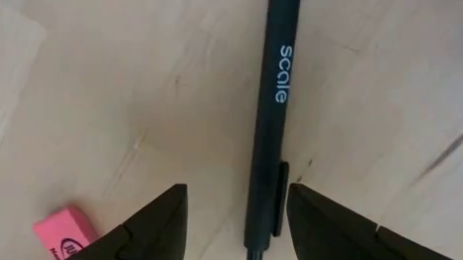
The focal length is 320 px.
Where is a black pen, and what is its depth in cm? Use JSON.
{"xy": [268, 177], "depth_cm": 11.8}
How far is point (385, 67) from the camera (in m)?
0.11
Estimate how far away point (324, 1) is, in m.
0.11
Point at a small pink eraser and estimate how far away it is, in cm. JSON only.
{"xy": [65, 231], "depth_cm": 13.2}
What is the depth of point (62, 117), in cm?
13.0
